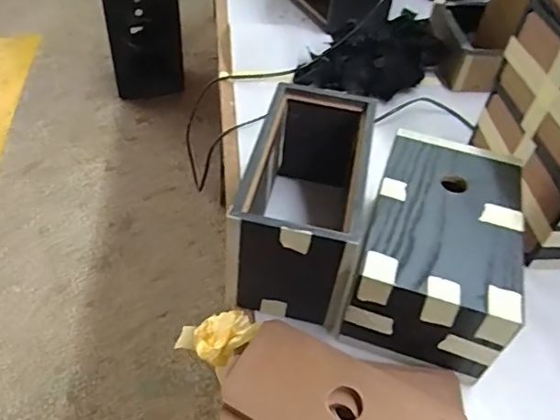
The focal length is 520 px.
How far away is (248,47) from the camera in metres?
0.83

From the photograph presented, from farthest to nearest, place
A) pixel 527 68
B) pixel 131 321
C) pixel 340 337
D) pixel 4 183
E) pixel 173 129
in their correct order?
pixel 173 129, pixel 4 183, pixel 131 321, pixel 527 68, pixel 340 337

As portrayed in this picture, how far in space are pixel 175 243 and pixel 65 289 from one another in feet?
1.05

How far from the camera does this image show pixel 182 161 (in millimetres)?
1687

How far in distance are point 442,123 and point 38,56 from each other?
6.172ft

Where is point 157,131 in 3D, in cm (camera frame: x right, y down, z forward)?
(-42.9, -27.4, 180.1)

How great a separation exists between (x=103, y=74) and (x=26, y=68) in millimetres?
332

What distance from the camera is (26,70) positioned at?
2.01 m

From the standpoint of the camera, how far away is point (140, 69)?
197.4cm

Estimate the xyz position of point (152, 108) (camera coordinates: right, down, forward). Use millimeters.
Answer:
(-472, -375, 1894)

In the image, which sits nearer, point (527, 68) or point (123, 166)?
point (527, 68)

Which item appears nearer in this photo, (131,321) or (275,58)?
(275,58)

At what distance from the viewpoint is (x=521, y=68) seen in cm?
58.8

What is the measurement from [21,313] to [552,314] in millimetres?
1201

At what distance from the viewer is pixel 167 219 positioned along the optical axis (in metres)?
1.54

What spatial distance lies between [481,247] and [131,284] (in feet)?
3.56

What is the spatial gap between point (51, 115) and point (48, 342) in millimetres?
917

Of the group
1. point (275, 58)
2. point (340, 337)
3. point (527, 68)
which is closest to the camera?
point (340, 337)

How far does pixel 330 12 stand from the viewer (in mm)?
902

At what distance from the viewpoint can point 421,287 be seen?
0.43 metres

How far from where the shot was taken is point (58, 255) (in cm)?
142.4

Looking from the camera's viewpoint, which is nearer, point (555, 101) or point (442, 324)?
point (442, 324)

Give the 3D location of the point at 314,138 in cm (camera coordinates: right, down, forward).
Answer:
(4.1, -8.5, 61.1)
